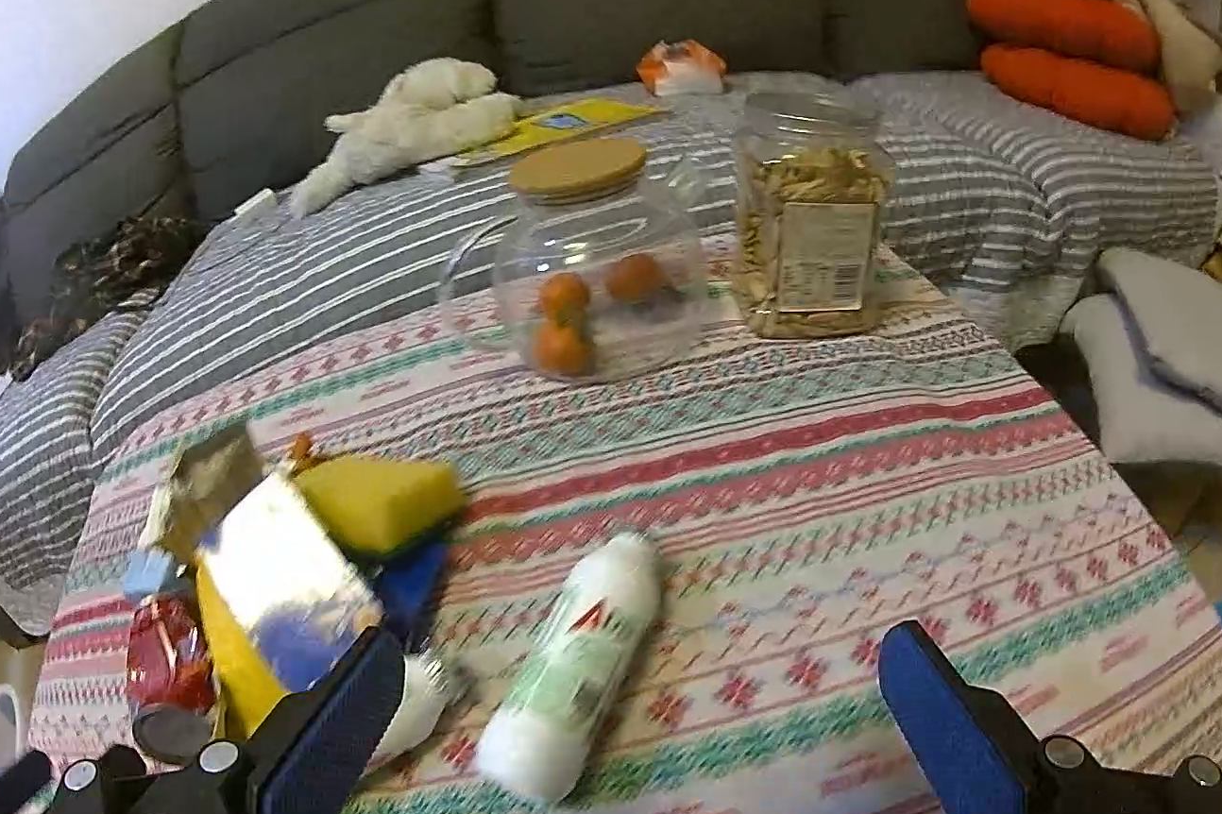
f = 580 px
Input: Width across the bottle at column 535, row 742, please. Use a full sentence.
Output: The true width of the bottle at column 535, row 742 is 34 millimeters.
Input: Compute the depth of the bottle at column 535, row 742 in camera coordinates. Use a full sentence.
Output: From where the picture was taken, the bottle at column 535, row 742 is about 178 millimeters away.
